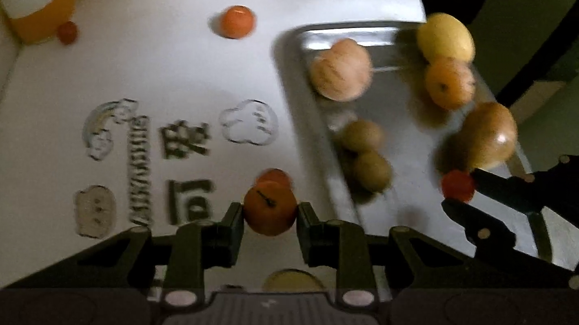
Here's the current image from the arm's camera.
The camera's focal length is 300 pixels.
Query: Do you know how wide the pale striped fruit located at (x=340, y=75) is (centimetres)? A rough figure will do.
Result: Around 5 centimetres, I'd say.
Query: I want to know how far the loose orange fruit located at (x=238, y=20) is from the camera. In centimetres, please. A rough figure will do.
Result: The camera is 26 centimetres from the loose orange fruit located at (x=238, y=20).
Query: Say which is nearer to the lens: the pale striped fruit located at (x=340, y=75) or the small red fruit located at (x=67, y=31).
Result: The pale striped fruit is in front.
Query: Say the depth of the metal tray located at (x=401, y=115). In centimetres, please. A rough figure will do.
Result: It's 24 centimetres away.
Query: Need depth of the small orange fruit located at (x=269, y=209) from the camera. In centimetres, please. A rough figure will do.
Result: Close to 14 centimetres.
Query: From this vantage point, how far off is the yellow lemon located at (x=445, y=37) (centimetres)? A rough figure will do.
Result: It's about 24 centimetres away.
